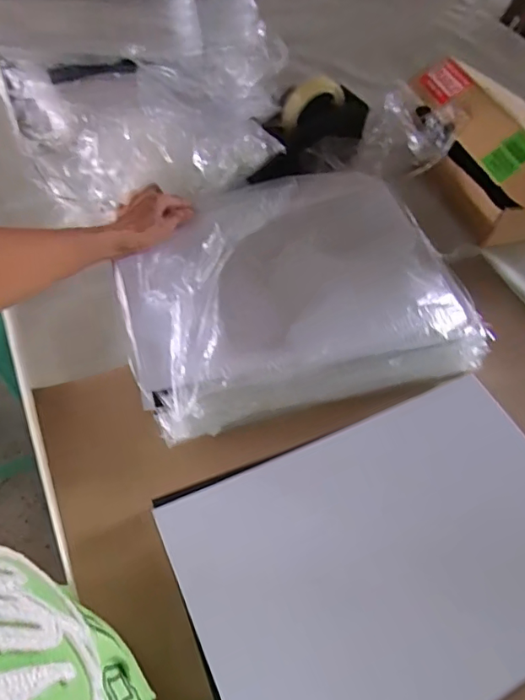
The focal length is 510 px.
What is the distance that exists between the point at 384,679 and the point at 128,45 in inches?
29.17

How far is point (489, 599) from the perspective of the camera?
452mm

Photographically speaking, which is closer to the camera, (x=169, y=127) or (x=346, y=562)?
(x=346, y=562)

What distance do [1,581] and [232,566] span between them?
0.295m

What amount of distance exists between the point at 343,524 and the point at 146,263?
35.9 cm

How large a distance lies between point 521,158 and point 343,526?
1.640ft

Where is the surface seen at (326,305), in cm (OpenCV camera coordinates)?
(7.2, -5.0, 57.4)

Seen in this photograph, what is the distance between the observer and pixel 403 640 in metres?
0.439

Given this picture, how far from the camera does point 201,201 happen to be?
66.0 cm

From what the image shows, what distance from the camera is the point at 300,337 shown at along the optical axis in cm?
55.0

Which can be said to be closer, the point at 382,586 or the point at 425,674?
the point at 425,674

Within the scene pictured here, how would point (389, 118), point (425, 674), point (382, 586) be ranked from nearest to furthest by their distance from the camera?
point (425, 674)
point (382, 586)
point (389, 118)

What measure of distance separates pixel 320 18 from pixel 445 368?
108.7 centimetres

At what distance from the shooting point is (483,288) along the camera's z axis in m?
0.719

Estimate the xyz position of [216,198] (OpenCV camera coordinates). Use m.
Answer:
(-0.060, -0.198, 0.661)

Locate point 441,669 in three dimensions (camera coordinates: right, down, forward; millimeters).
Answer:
(148, 265, 421)

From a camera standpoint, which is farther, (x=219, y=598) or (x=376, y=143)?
(x=376, y=143)

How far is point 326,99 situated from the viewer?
2.518 ft

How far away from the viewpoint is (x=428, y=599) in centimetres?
45.7

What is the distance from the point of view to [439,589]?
1.510 feet

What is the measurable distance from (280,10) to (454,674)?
1.375 m

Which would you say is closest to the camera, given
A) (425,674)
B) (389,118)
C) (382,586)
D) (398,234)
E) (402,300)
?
(425,674)

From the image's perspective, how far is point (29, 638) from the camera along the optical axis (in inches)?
7.54
